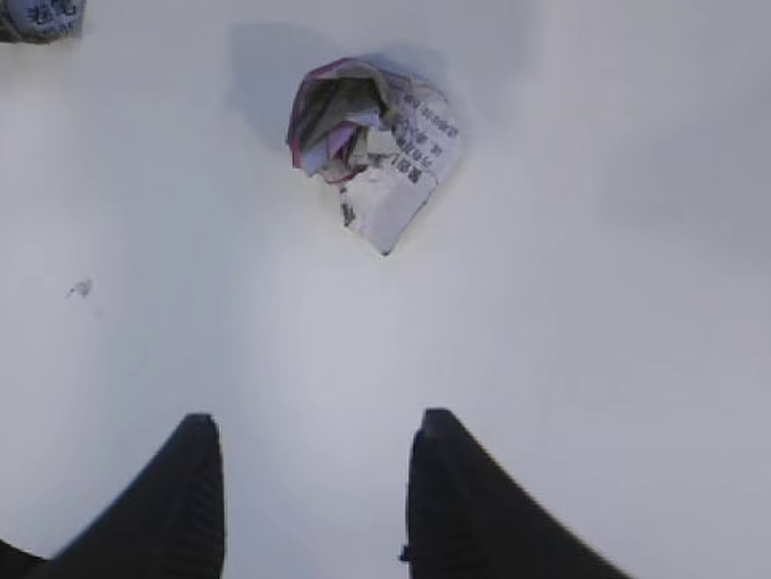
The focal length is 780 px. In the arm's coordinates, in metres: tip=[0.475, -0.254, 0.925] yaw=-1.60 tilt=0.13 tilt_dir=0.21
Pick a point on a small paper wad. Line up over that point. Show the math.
Small paper wad: at (372, 129)
Where the gripper would land: (315, 230)
Error right in the image ≈ 0.015 m
Error up in the image ≈ 0.034 m
Image right, in the arm's axes = (cos(yaw), sin(yaw)) = (cos(-1.60), sin(-1.60)) = (-0.029, -1.000)
Image up, in the arm's axes = (-sin(yaw), cos(yaw)) = (1.000, -0.029)
Move = error right * image right + error up * image up = 0.015 * (-0.029, -1.000) + 0.034 * (1.000, -0.029) = (0.034, -0.016) m
Goal = tip + move = (0.475, -0.254) + (0.034, -0.016) = (0.509, -0.270) m
Distance to move = sqrt(0.034^2 + (-0.016)^2) = 0.038 m
Lined up before moving (within 0.02 m)? 0.038 >= 0.02, so no
